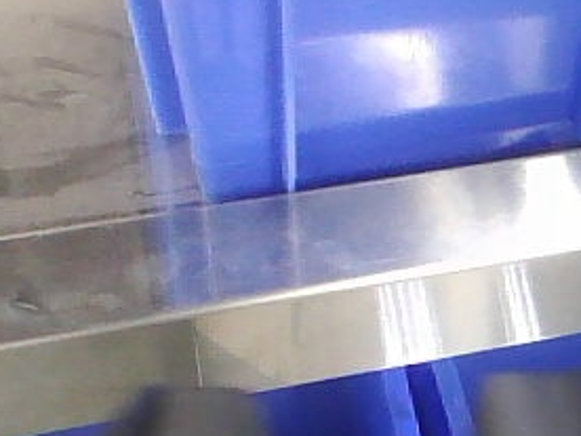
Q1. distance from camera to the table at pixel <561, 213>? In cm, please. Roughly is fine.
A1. Roughly 32cm from the viewpoint.

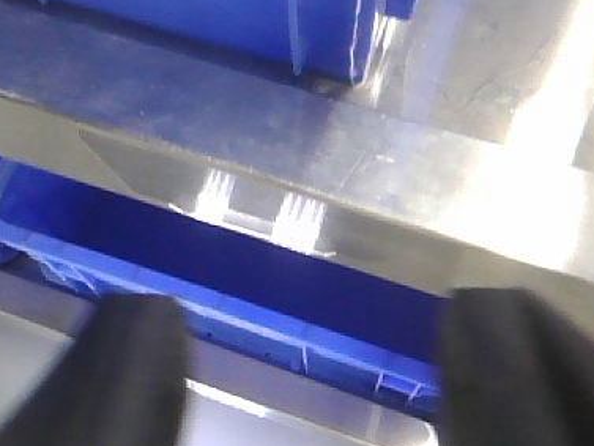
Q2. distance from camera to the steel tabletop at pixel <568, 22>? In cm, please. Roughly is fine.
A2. Roughly 30cm from the viewpoint.

